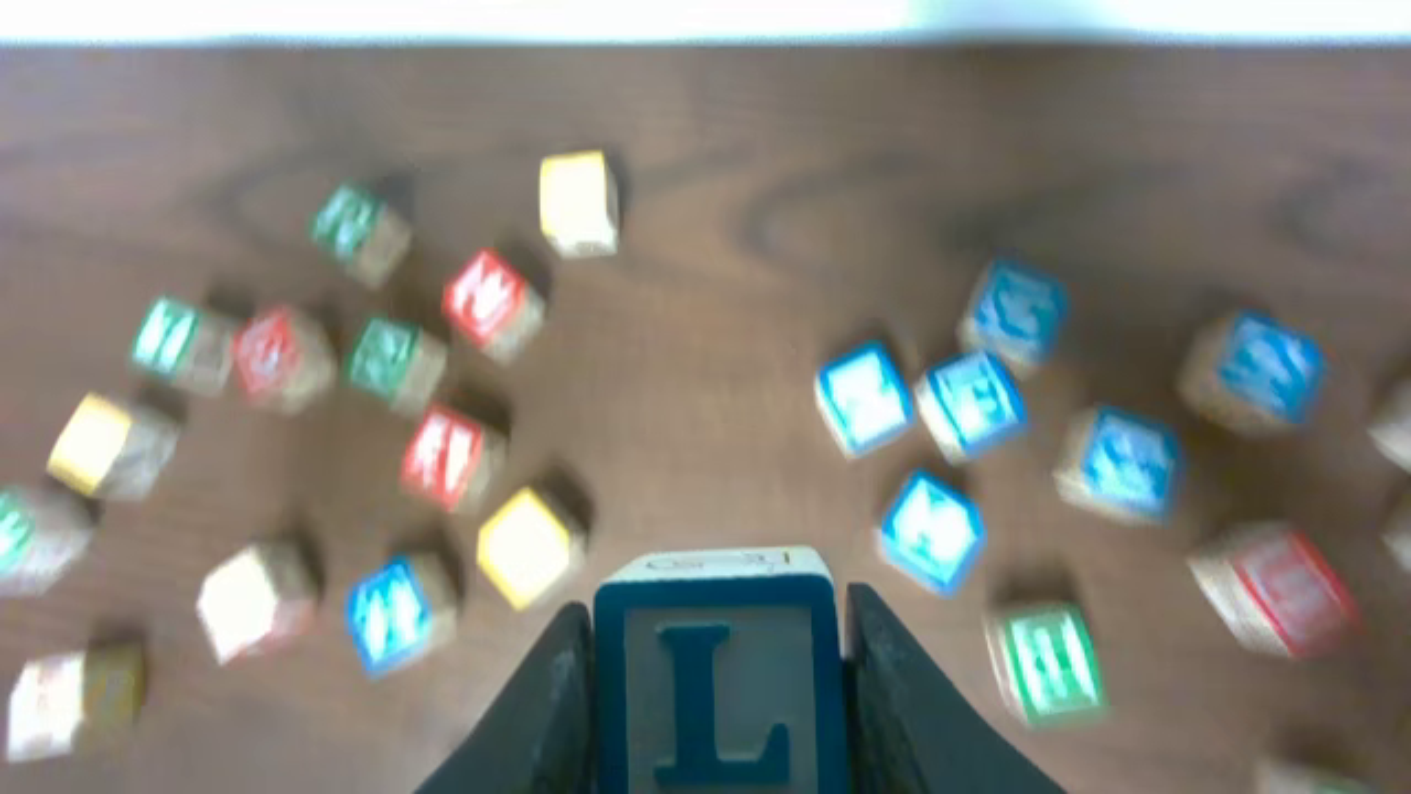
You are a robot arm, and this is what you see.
(1) Camera's view: is leftward or rightward the way to push the yellow-faced cube at (532,537) so it ends up touching the blue-lettered cube at (860,389)? Answer in JSON.
Solution: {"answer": "rightward"}
(2) Once the picture is rotated 180 degrees, which would have the larger top-origin y pixel value, the blue-lettered cube at (860,389) or the yellow-faced cube at (532,537)? Answer in JSON.
Solution: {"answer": "the blue-lettered cube"}
(3) When swapping the yellow-faced cube at (532,537) and the blue-lettered cube at (860,389), which object travels toward the right of the frame: the blue-lettered cube at (860,389) or the yellow-faced cube at (532,537)? Answer in JSON.
Solution: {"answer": "the yellow-faced cube"}
